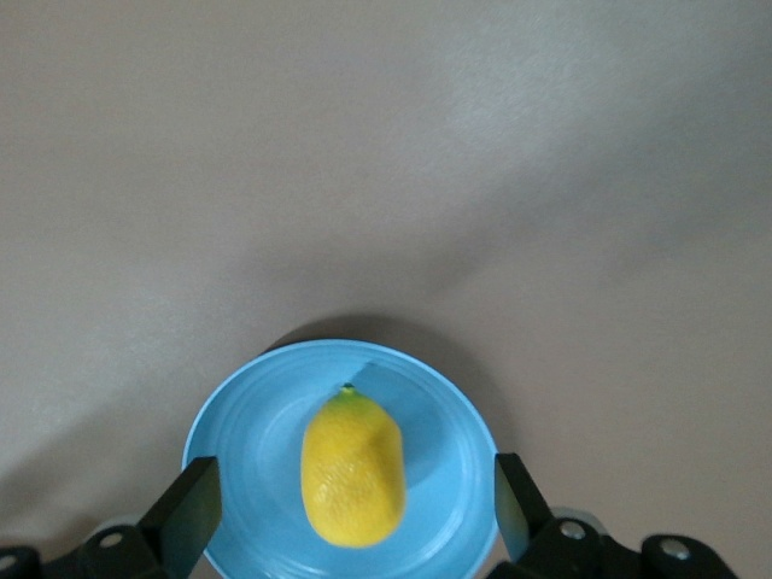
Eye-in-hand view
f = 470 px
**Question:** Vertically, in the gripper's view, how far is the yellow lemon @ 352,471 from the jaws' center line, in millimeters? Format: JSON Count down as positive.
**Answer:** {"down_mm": 42}

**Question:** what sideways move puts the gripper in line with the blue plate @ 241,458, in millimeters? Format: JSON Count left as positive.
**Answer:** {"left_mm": 82}

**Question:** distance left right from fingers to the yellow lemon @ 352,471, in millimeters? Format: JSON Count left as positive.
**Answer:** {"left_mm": 7}

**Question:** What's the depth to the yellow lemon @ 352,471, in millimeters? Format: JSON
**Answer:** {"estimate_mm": 242}

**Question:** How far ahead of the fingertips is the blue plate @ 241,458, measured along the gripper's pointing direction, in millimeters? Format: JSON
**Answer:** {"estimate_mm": 129}

